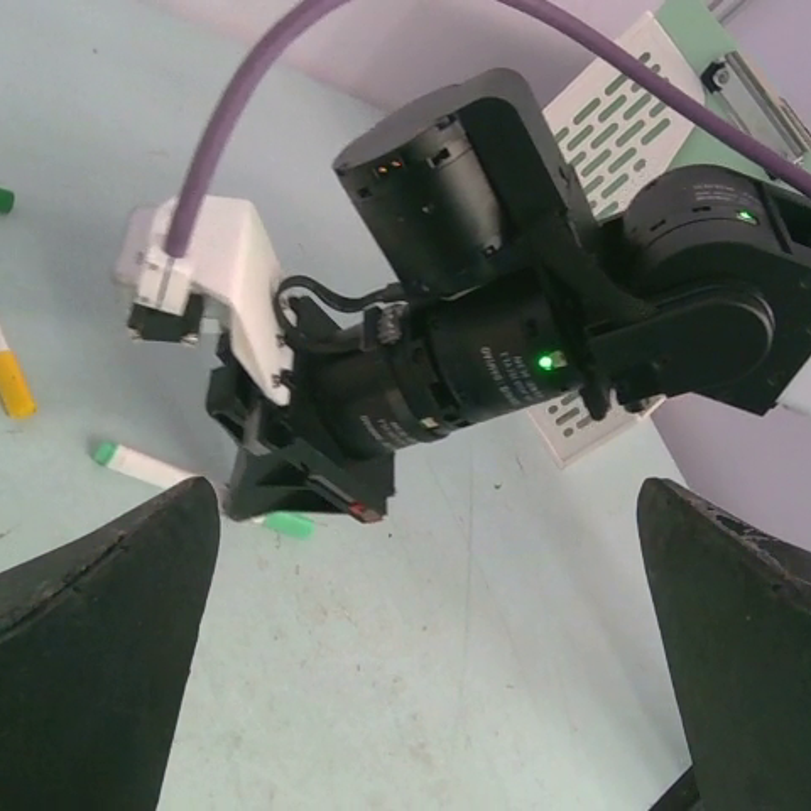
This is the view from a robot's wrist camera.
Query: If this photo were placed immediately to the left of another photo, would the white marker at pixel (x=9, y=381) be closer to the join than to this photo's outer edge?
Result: no
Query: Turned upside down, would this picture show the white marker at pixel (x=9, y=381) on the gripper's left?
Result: no
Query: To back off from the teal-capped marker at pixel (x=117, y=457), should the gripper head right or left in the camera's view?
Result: right
